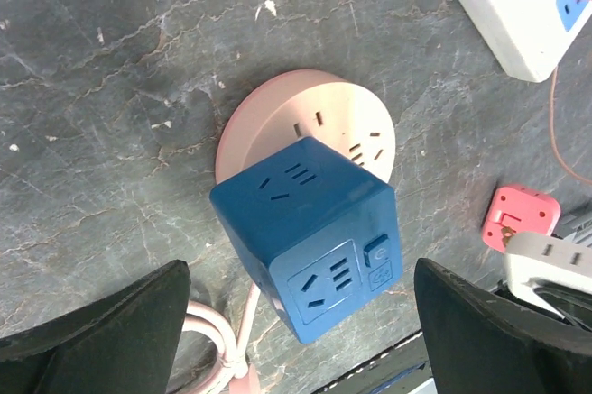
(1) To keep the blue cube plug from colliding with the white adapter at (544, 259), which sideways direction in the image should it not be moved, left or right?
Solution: right
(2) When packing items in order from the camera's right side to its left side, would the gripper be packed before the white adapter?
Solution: no
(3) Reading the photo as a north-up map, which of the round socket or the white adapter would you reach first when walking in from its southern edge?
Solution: the white adapter
